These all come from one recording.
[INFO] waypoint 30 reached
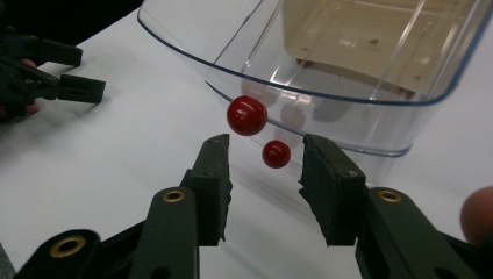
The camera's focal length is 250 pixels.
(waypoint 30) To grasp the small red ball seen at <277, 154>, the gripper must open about 0.017 metres.
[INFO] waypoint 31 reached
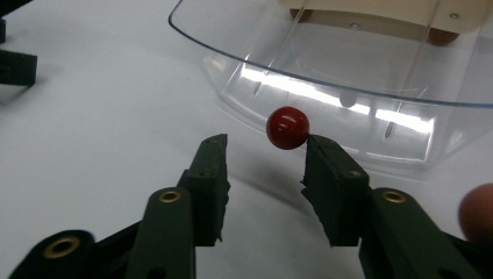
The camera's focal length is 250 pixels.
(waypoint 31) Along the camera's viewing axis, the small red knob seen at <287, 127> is 0.099 metres out.
